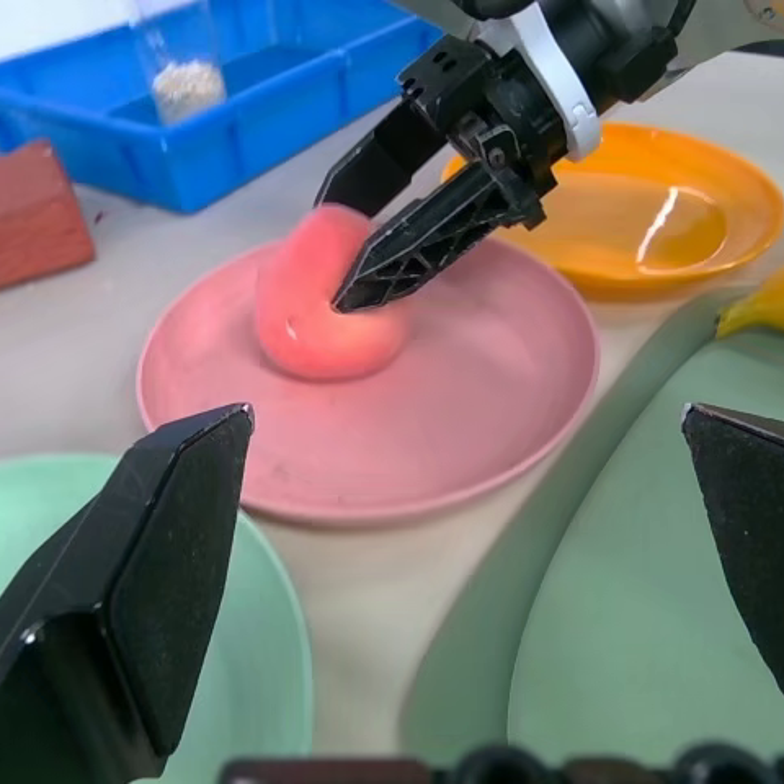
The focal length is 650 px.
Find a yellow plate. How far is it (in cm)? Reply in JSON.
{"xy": [662, 211], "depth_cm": 39.4}
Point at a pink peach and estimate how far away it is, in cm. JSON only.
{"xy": [320, 296], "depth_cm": 26.8}
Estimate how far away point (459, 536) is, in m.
0.226
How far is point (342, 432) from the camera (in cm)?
25.9
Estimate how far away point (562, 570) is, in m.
0.211
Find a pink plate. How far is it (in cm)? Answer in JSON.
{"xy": [515, 402], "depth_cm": 26.7}
